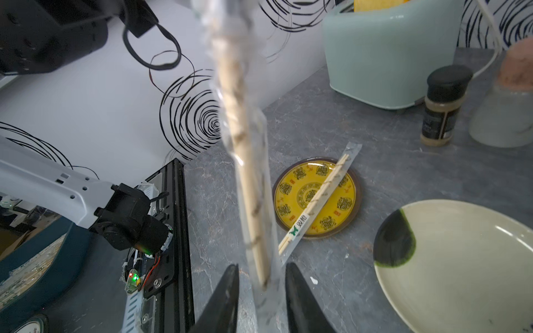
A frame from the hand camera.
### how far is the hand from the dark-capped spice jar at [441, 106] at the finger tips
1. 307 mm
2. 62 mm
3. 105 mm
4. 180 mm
1. 307 mm

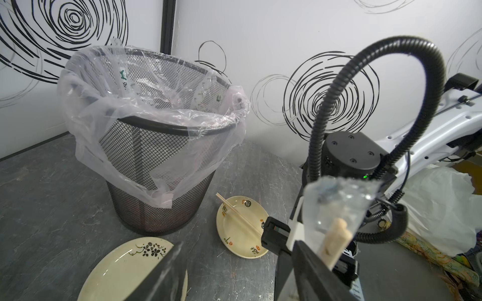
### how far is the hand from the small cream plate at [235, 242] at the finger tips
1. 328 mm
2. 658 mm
1. 328 mm

